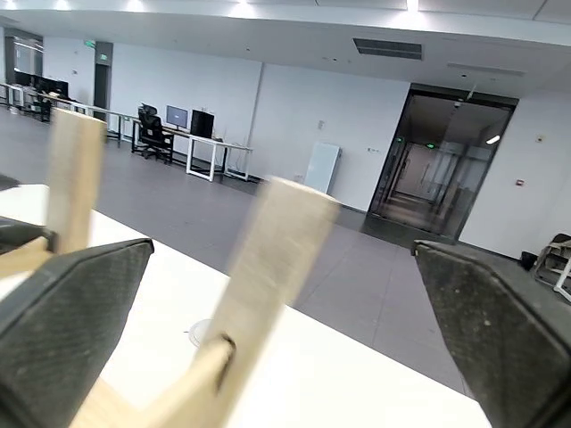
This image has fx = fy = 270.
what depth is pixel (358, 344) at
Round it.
Pixel (358, 344) sits about 40 cm away.

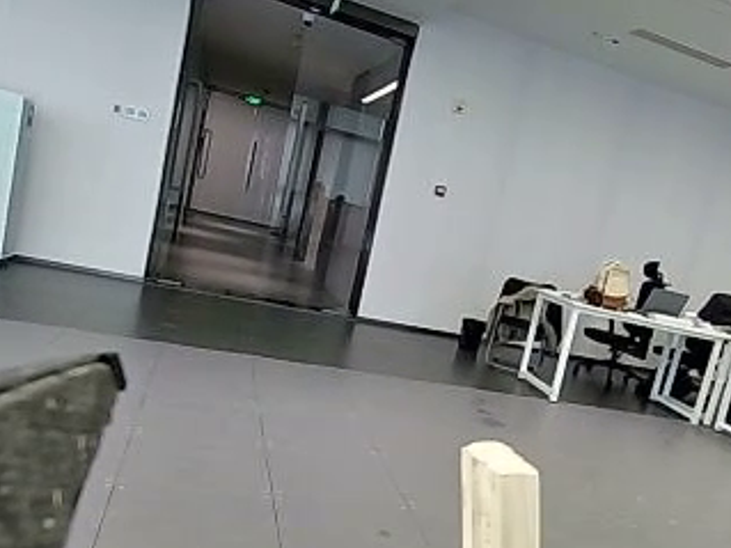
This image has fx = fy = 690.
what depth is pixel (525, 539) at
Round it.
Pixel (525, 539) sits about 21 cm away.

